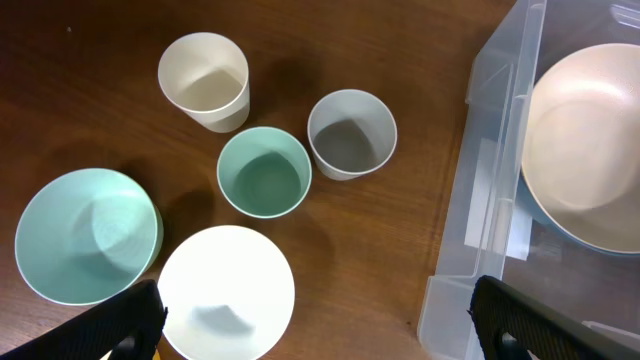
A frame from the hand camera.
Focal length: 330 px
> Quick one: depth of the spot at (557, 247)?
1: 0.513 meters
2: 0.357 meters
2
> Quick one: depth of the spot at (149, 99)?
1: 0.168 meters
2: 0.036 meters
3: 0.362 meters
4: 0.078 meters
3
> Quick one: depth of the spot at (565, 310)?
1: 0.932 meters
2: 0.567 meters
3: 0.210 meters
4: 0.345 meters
4
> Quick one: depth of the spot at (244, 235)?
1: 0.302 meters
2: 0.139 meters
1
